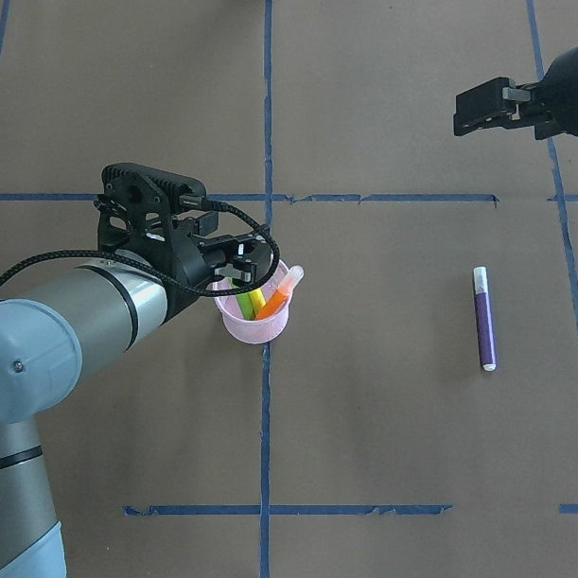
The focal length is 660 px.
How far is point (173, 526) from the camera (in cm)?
74.8
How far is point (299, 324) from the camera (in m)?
0.831
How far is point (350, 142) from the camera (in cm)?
93.2
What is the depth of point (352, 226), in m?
0.888
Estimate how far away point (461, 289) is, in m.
0.855
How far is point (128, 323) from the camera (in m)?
0.488
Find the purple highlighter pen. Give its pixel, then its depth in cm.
(486, 326), 82.8 cm
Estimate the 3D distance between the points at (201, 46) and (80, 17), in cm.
19.2
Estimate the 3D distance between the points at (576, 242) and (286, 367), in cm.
42.2
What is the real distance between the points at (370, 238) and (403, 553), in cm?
38.7
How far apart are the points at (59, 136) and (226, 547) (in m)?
0.592
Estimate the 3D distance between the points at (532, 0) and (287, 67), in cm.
40.0
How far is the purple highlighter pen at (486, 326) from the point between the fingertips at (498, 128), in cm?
27.6
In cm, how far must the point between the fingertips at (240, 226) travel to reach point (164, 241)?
18.1
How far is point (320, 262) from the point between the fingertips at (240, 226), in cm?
19.4
